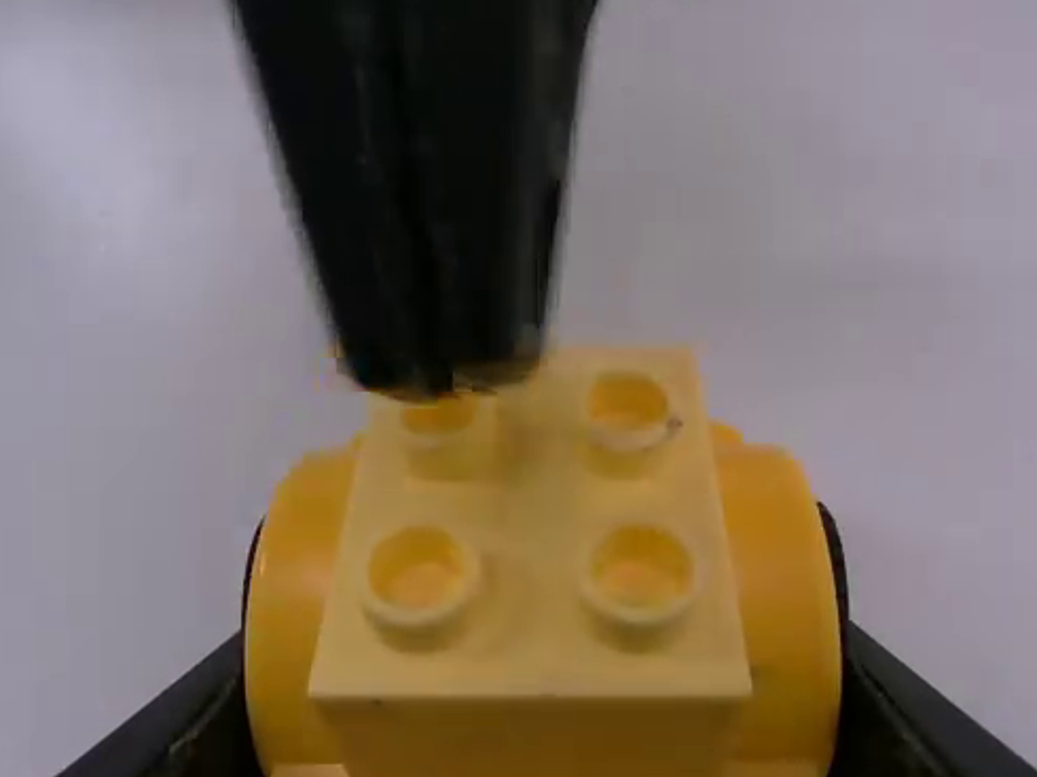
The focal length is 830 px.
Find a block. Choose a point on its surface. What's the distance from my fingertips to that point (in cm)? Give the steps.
Where the fingertips would meet: pixel (548, 672), depth ~ 9.5 cm
Block: pixel (532, 627), depth ~ 6.0 cm
Ahead = object depth - fingertip depth = 6.0 - 9.5 = -3.5 cm
Right of the fingertips ~ -0.1 cm
Down from the fingertips ~ -1.6 cm
Total distance = sqrt(ahead**2 + right**2 + down**2) = sqrt((-3.5)**2 + (-0.1)**2 + (-1.6)**2) = 3.8 cm
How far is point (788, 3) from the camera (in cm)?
22.4
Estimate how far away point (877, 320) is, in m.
0.14
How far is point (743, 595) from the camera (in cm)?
7.3
